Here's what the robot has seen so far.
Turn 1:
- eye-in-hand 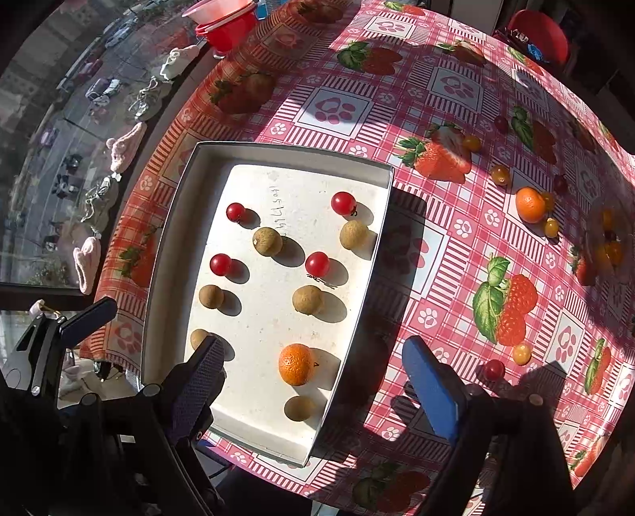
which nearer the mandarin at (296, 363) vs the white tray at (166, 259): mandarin
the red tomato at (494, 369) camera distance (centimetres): 17.4
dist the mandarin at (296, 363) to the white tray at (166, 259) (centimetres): 17.9
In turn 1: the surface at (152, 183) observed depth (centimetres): 23.3
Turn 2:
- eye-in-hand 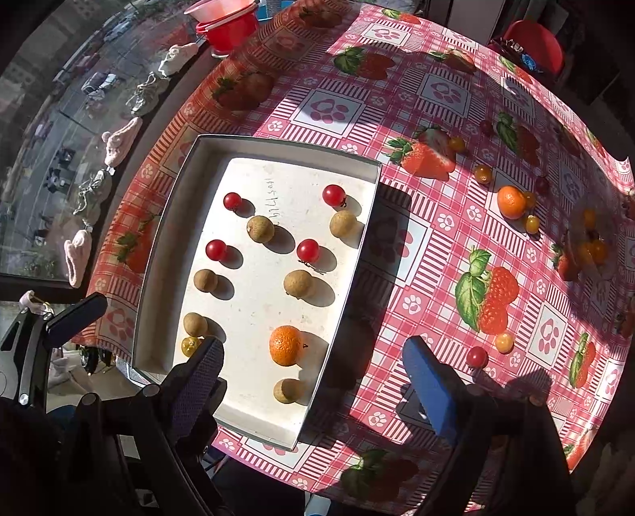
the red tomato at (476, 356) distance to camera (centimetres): 19.6
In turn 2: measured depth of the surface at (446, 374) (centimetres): 7.8
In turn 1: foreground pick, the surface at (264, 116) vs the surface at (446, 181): surface at (446, 181)
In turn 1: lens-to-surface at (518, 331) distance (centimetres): 18.8
